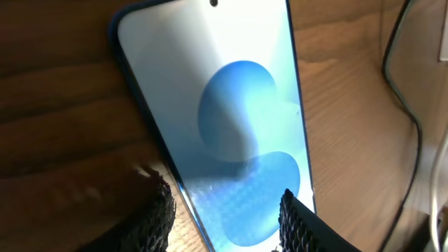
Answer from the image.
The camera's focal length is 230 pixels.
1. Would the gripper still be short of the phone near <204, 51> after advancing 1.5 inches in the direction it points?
nope
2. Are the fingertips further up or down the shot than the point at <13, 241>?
up
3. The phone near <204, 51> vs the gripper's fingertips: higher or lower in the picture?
higher
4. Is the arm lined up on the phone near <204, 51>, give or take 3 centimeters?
nope
